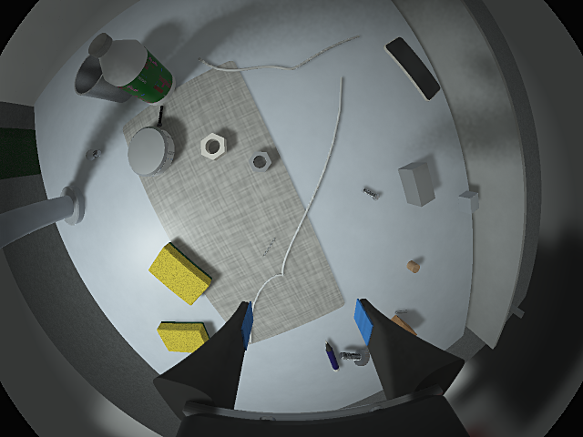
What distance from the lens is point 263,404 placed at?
486 millimetres

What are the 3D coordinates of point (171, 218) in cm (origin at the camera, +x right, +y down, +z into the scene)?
(-21.5, 0.1, 33.1)

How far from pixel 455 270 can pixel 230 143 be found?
64.3 centimetres

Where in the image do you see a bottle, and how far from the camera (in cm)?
(133, 68), 15.9 cm

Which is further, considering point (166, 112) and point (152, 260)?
point (152, 260)

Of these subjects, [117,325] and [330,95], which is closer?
[330,95]

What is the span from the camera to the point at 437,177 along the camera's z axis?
379mm

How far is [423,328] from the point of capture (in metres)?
0.485

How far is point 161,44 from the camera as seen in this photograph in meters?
0.250

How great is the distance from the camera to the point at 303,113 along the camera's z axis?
32.2 cm

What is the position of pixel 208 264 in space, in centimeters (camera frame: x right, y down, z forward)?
(-15.4, 8.5, 35.7)

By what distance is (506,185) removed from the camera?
303mm

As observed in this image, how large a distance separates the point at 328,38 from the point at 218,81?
0.742 ft

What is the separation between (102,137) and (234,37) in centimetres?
32.6

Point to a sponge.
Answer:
(179, 274)

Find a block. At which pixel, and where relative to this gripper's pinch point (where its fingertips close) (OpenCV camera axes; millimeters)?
(417, 183), offset (220, -124, 200)

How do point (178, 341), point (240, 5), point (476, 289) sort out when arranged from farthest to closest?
point (476, 289) > point (178, 341) > point (240, 5)

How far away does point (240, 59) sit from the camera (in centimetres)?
28.5

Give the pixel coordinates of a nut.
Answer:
[260,155]

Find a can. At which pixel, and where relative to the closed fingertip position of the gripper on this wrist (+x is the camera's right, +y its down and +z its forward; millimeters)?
(150,151), offset (-235, -168, 143)

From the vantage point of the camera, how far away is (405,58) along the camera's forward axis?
0.998 ft

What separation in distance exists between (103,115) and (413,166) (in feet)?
2.068

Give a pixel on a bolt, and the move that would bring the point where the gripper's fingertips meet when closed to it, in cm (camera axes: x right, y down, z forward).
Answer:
(371,194), offset (13.6, -10.4, 23.2)
